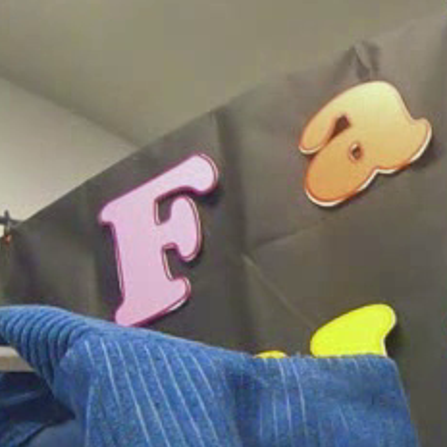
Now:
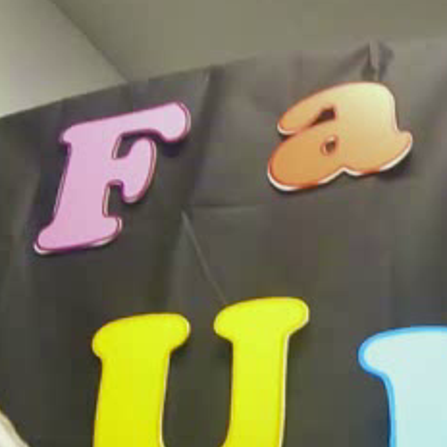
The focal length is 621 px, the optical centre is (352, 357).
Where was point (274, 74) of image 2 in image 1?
[275, 99]
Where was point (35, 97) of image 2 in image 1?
[58, 187]
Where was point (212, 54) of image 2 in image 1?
[211, 98]
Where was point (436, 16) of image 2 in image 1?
[407, 0]
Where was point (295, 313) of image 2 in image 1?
[382, 317]
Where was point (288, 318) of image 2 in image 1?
[377, 324]
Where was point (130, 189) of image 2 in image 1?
[184, 248]
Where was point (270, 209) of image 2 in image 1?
[323, 227]
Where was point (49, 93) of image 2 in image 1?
[69, 180]
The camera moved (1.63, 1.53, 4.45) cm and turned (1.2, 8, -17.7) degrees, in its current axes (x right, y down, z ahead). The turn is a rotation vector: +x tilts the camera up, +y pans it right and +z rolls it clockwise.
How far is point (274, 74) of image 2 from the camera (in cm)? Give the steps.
Match in image 1: (275, 99)
Lens distortion: too large to triangulate
Depth by eye ≈ 102.2 cm
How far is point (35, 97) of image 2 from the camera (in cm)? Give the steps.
Match in image 1: (58, 187)
Lens distortion: too large to triangulate
Depth by eye ≈ 203.8 cm
